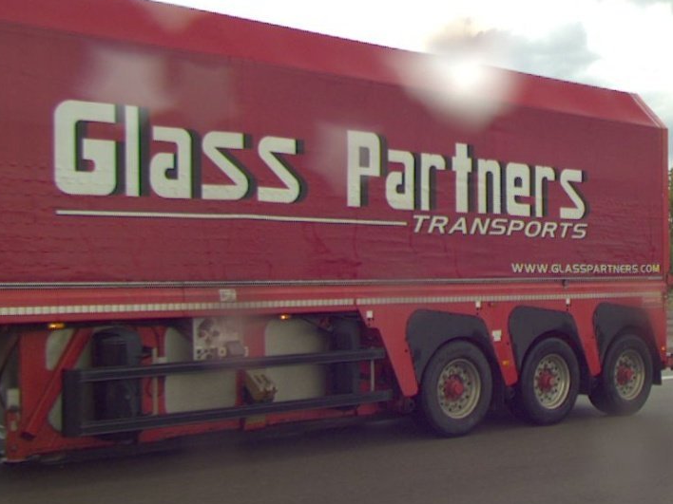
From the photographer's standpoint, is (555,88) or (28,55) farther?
(555,88)

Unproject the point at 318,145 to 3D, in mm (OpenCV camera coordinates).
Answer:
(-135, -925, 8684)

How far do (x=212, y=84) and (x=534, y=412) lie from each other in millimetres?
5394

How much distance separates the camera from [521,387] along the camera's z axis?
33.3ft

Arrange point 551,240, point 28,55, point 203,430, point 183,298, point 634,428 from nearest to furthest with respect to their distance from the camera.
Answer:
1. point 28,55
2. point 183,298
3. point 203,430
4. point 634,428
5. point 551,240

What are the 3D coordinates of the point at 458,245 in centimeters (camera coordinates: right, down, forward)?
(127, -6, 957)

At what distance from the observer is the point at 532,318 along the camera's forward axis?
1015 centimetres

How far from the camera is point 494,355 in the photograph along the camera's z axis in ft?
32.2

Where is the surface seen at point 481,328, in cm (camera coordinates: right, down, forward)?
(152, 77, 971)

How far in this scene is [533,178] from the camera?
33.7ft

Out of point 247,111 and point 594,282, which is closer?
point 247,111

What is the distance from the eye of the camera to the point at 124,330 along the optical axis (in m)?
8.09

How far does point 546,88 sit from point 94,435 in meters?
6.13

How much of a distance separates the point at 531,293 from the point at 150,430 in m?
4.37

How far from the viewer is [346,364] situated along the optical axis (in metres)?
9.35

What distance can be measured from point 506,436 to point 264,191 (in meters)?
3.35

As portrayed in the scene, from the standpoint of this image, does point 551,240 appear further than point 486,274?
Yes

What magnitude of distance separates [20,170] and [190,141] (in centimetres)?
136

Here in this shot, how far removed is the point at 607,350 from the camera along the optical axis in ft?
35.6

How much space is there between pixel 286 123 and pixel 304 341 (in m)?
1.99

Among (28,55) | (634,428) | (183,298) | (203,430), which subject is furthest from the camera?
(634,428)

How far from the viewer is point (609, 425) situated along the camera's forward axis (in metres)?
9.92

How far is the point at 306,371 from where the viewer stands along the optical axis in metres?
8.86
